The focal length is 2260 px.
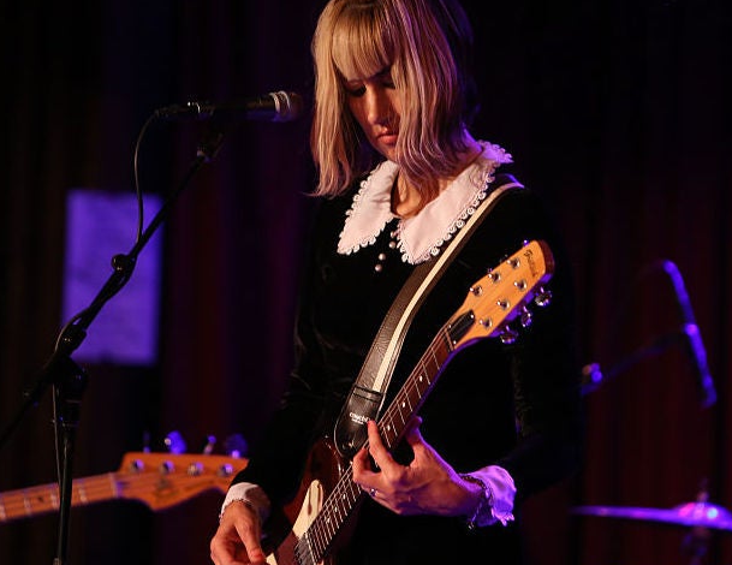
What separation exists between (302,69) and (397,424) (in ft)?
17.5

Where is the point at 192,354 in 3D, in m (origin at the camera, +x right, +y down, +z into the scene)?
(-0.69, 0.28, 9.00)

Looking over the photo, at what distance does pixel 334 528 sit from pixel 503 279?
26.7 inches

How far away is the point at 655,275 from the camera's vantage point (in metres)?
8.91

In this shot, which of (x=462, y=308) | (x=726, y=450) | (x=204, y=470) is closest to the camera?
(x=462, y=308)

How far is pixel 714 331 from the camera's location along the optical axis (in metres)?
8.47

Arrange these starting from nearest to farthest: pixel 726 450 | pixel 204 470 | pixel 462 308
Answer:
pixel 462 308
pixel 204 470
pixel 726 450

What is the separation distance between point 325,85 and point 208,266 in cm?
418

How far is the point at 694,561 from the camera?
8136 millimetres

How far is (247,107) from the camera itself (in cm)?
473

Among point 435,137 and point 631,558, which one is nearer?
point 435,137

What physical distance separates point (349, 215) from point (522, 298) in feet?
4.43

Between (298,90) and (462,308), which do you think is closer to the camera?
(462,308)

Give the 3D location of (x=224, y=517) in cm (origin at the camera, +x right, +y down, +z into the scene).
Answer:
(-29, 49, 468)

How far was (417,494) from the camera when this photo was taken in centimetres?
363

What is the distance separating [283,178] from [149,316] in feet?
2.64

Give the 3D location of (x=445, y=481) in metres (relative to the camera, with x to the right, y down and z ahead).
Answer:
(0.13, 0.32, 3.64)

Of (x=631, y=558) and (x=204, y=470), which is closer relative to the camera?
(x=204, y=470)

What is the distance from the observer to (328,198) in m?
5.24

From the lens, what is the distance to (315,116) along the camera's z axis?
5075 millimetres

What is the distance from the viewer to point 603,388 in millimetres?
8973

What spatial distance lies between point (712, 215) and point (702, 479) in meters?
1.00

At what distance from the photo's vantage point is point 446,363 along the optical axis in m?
3.94
